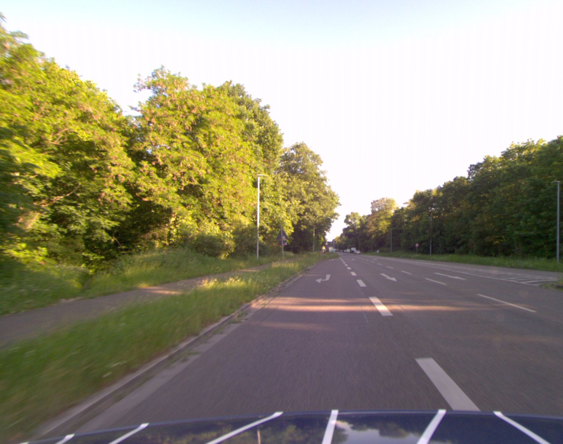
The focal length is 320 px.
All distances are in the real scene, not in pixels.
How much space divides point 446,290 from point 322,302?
5355 mm

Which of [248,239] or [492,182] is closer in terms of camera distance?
[248,239]

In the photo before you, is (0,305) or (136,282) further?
(136,282)

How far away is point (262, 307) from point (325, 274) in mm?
12070

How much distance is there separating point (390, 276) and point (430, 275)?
250 cm

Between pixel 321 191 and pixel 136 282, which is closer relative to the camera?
pixel 136 282

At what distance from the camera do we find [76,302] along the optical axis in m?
10.2

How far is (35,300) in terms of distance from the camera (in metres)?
9.19

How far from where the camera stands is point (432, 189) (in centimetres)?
6943

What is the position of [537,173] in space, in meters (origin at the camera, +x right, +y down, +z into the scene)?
(28.22, -5.55, 31.24)

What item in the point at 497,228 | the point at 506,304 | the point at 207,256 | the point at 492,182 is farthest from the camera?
the point at 492,182

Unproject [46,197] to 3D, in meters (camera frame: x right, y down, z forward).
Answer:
(-14.54, -1.39, 23.36)

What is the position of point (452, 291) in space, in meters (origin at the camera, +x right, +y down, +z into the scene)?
(6.50, 2.61, 10.92)

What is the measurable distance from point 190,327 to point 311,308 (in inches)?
158

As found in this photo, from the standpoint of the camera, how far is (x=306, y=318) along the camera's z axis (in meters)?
7.72

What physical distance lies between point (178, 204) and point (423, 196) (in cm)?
6186

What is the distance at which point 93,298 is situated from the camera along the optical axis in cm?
1053

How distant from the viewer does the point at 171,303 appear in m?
7.11

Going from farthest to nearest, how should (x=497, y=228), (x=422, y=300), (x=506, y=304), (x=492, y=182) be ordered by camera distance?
1. (x=492, y=182)
2. (x=497, y=228)
3. (x=422, y=300)
4. (x=506, y=304)

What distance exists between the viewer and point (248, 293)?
9.86 m

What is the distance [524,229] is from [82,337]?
138ft

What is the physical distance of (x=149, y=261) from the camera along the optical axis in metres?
15.6

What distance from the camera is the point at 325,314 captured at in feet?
26.2
